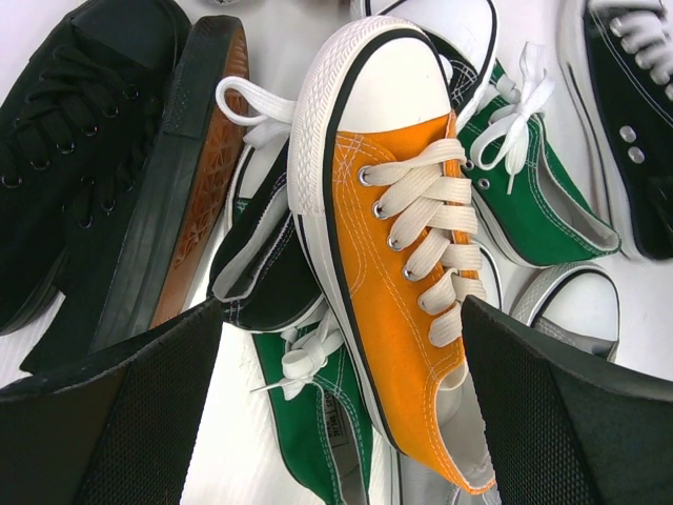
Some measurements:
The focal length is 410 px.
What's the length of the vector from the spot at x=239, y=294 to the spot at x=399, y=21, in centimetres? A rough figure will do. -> Roughly 13 centimetres in a straight line.
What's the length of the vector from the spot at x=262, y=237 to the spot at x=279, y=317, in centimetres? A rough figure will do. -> Roughly 5 centimetres in a straight line.
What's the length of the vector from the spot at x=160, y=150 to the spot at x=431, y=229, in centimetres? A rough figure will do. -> Roughly 14 centimetres in a straight line.
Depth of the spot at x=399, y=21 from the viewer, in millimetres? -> Somewhere near 171 millimetres.
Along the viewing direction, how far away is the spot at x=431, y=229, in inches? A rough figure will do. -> Close to 8 inches.
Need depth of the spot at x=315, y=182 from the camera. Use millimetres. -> It's roughly 181 millimetres from the lens.
